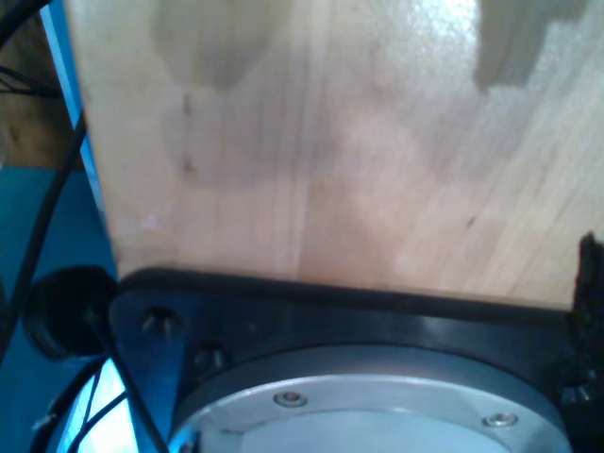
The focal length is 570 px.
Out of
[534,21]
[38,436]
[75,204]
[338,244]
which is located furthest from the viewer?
[75,204]

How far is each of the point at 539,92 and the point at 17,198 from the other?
1.260 metres

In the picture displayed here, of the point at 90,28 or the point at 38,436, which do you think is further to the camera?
the point at 38,436

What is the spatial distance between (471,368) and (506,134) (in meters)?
0.063

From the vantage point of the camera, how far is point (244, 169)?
0.115 metres

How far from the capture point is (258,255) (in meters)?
0.132

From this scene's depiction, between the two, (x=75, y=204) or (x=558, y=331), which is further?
(x=75, y=204)

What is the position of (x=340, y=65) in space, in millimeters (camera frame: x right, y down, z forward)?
(7, -28, 98)

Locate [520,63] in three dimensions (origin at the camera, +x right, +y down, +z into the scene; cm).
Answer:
(3.7, -2.8, 9.6)

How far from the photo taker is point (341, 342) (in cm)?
14.3

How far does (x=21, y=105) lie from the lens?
1.124 meters

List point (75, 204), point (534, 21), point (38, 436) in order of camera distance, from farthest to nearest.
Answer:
point (75, 204) > point (38, 436) > point (534, 21)

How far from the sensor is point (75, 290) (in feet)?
0.480

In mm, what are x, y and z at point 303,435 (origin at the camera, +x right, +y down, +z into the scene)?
(1, 51, 145)

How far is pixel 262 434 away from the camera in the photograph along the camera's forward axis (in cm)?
14.8

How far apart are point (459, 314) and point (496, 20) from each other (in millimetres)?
69

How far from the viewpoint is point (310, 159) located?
112 millimetres

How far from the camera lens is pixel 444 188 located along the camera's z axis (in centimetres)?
11.5

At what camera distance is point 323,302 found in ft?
0.443

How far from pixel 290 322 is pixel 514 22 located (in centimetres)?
8.1

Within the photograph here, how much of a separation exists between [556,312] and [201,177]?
89mm

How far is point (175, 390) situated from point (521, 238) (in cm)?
10.3

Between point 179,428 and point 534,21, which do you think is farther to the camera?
point 179,428
